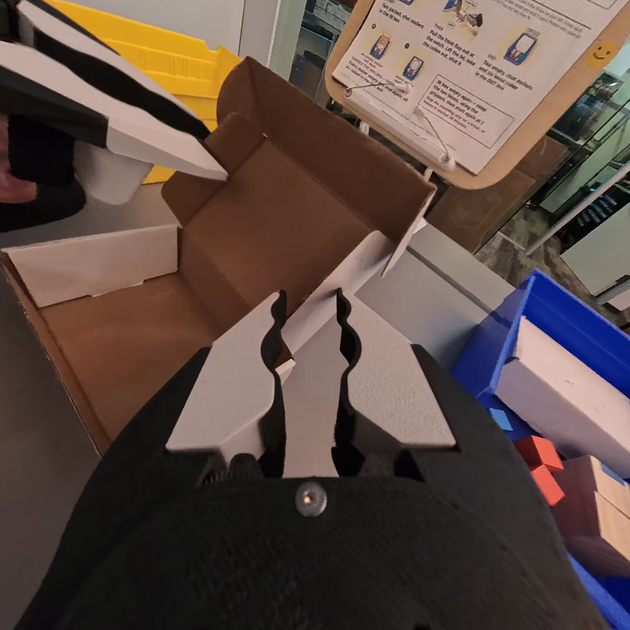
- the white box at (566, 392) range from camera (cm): 27.5
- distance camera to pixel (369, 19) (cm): 39.8
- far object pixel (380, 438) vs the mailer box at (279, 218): mailer box at (279, 218)
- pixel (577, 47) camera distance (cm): 31.4
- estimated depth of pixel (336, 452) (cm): 20.6
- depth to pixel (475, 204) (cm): 235.2
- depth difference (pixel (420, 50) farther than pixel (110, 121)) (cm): 25.7
